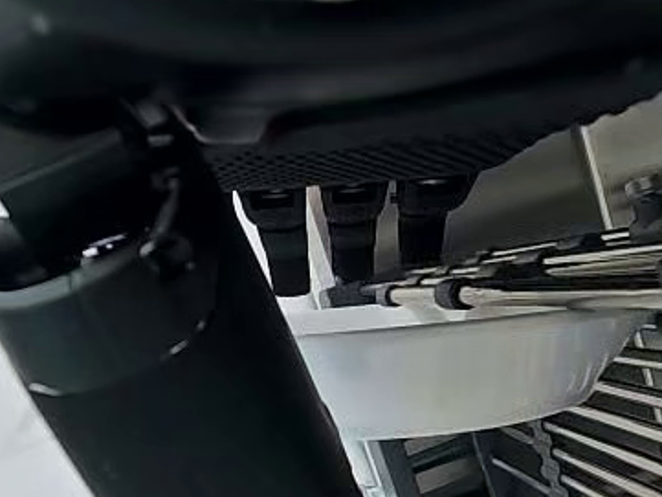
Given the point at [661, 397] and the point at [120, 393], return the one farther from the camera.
The point at [661, 397]

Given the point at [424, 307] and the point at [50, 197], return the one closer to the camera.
The point at [50, 197]

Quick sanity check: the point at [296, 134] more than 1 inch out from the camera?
Yes

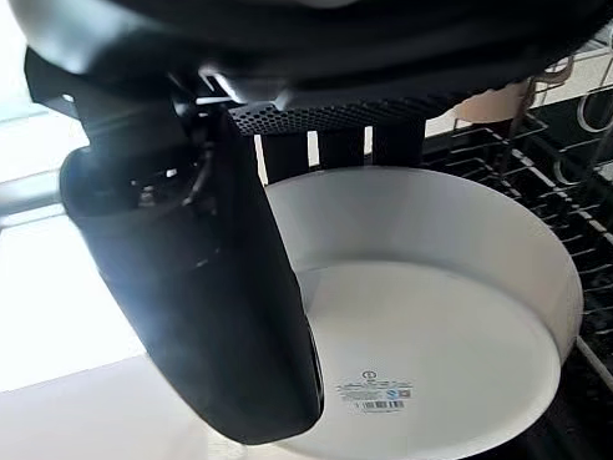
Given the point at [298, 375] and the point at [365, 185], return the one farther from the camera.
The point at [365, 185]

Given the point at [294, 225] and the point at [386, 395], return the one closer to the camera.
The point at [294, 225]

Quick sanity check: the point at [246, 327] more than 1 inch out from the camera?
Yes

